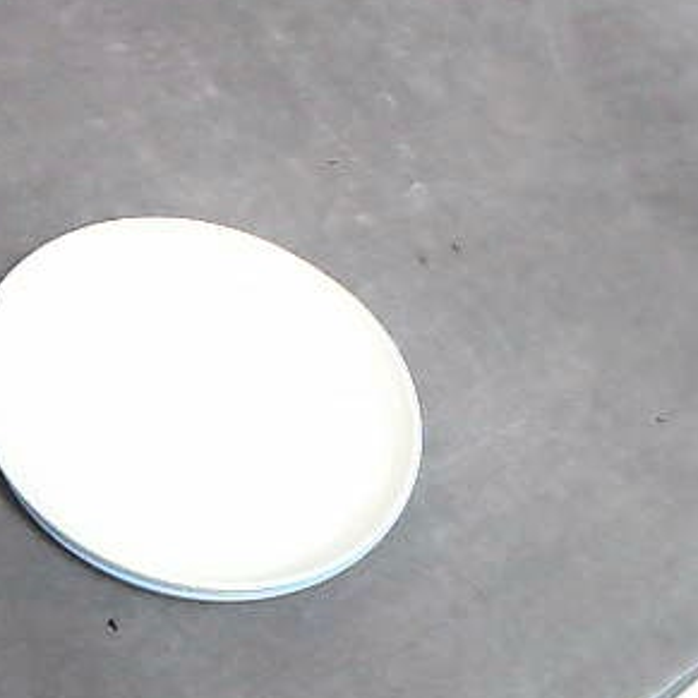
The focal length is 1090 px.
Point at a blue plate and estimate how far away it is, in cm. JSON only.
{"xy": [125, 574], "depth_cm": 45.5}
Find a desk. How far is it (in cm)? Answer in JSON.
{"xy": [605, 248], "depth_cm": 64.4}
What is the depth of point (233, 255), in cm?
54.9
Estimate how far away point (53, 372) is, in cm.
49.4
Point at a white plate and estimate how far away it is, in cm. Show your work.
Location: (193, 406)
Edge pixels: (0, 281), (383, 536)
Size in the image = sqrt((383 - 0)^2 + (536 - 281)^2) = 460 px
Real size: about 21.3 cm
Distance = focal length * real size / size in the image = 1090 * 21.3 / 460 = 50.5 cm
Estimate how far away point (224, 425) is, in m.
0.504
